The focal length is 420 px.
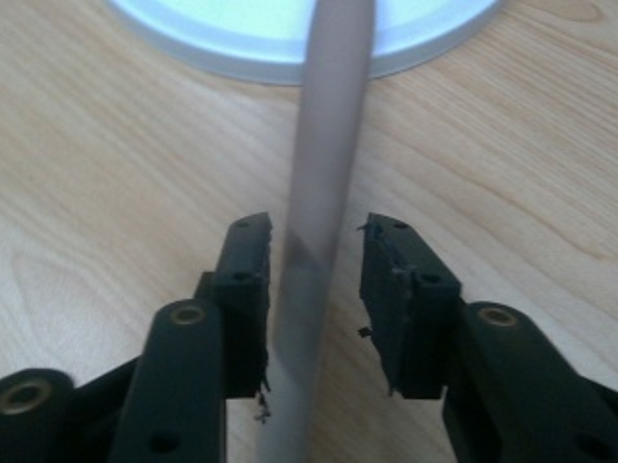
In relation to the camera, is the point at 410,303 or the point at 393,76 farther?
the point at 393,76

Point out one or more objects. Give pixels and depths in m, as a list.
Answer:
- stand (253,37): 0.156 m
- long utensil (329,174): 0.127 m

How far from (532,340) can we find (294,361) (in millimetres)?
57

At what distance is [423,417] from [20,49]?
7.97 inches

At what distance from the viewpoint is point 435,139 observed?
0.158 metres

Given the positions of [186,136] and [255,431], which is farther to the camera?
[186,136]

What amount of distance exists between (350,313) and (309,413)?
0.036 meters

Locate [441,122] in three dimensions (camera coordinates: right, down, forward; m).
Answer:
(0.049, -0.041, 0.161)

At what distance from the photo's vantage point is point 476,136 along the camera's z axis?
16.0 cm

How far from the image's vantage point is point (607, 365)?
13.6cm

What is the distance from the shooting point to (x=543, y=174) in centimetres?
15.6

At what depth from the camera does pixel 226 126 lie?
0.509 ft

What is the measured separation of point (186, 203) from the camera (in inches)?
5.67

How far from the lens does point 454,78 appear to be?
0.168m

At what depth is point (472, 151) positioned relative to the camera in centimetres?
15.8

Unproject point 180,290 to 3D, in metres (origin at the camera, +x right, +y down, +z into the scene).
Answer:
(-0.042, 0.019, 0.134)

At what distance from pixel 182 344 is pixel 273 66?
0.396ft

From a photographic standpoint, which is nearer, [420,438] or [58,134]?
[420,438]
